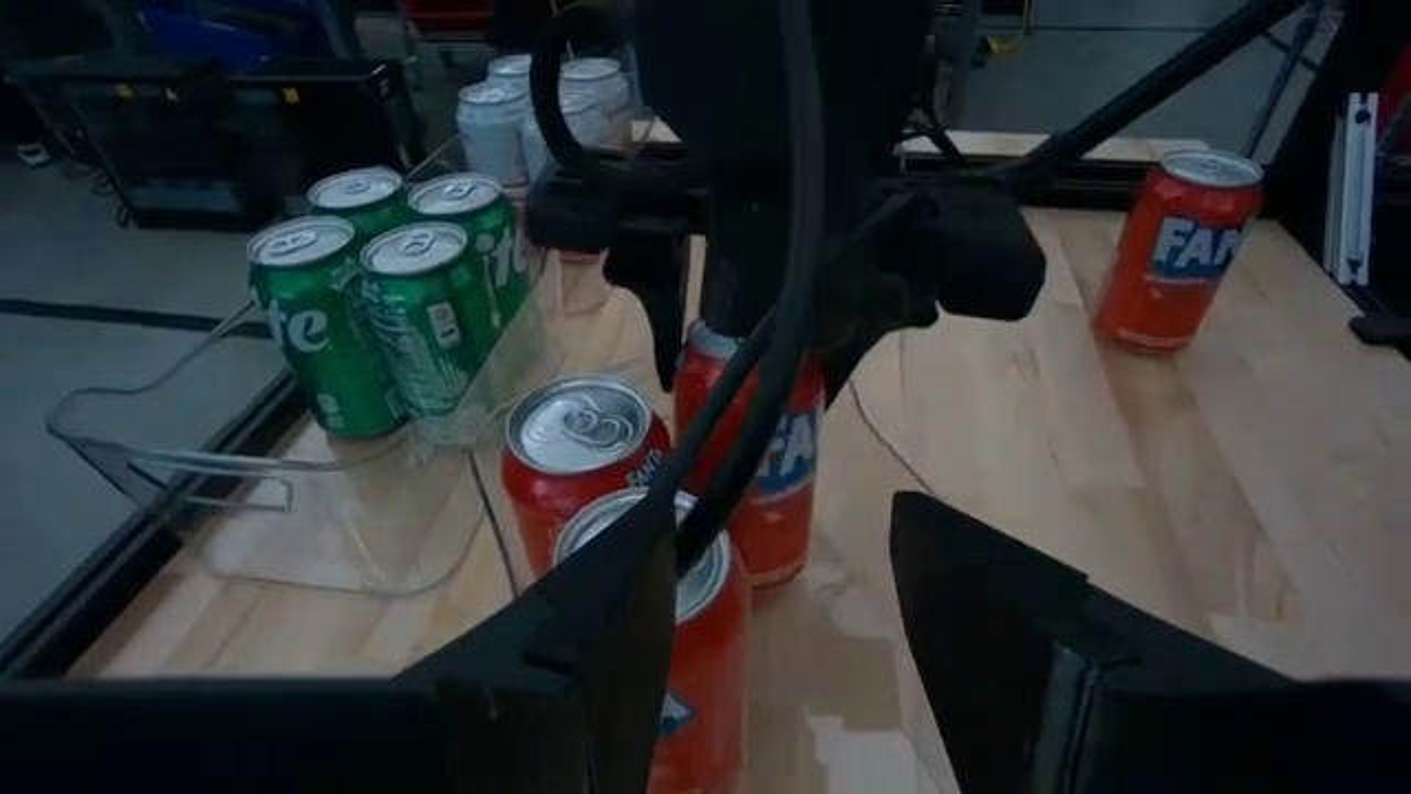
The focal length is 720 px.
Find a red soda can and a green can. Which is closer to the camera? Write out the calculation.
Red soda can: at (585, 431), depth ≈ 24.0 cm
Green can: at (305, 276), depth ≈ 37.0 cm
Compare the depths: 24.0 < 37.0
Closer: red soda can
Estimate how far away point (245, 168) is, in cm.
255.8
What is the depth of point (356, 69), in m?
2.286
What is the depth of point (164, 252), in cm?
254.4
